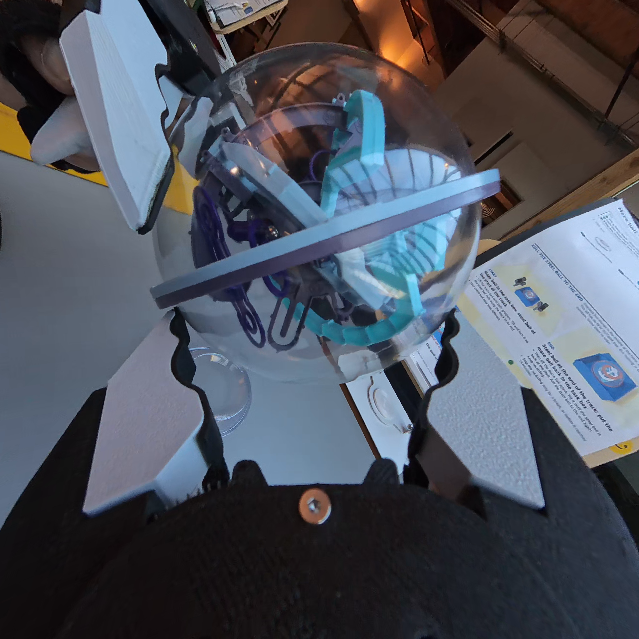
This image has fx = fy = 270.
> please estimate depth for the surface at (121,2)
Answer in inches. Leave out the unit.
3.7
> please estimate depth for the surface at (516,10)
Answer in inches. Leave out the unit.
146.9
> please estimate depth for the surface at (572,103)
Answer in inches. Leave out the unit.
134.6
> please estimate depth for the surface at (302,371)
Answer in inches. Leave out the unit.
4.1
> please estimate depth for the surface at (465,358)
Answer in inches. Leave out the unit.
3.6
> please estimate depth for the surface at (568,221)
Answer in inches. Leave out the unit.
16.3
